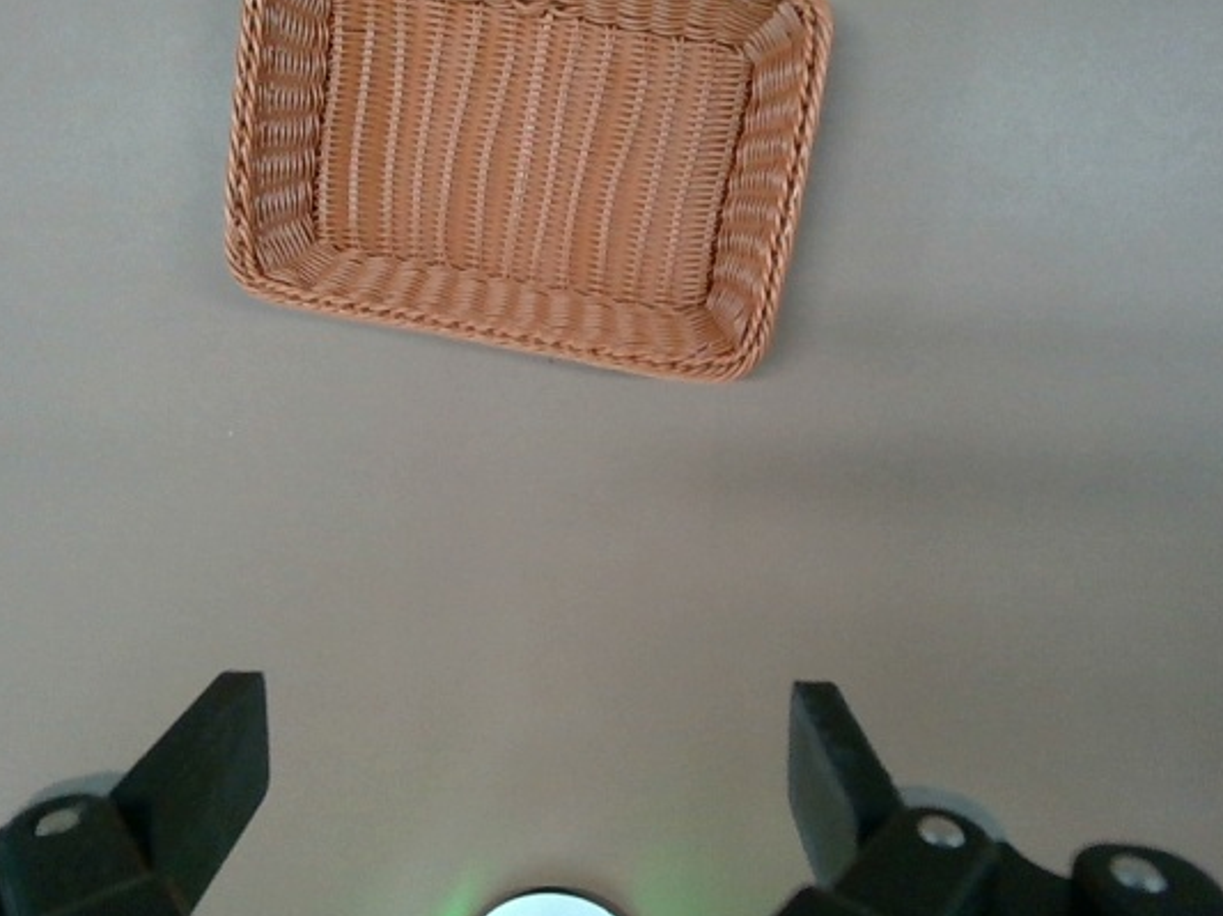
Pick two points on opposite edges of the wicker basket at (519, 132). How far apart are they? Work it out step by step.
Actual size ~ 34.1 cm
Opposite edges: (238, 80), (801, 188)
Apparent size = sqrt((801 - 238)**2 + (188 - 80)**2) = 573 px
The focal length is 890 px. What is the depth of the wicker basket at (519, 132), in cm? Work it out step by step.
Distance from the camera = focal length * actual size / apparent size = 890 * 34.1 / 573 = 53.0 cm
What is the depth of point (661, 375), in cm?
55.7
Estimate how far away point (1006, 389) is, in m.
0.614
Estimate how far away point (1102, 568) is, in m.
0.639
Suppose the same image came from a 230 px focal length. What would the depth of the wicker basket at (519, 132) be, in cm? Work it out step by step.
Distance from the camera = focal length * actual size / apparent size = 230 * 34.1 / 573 = 13.7 cm
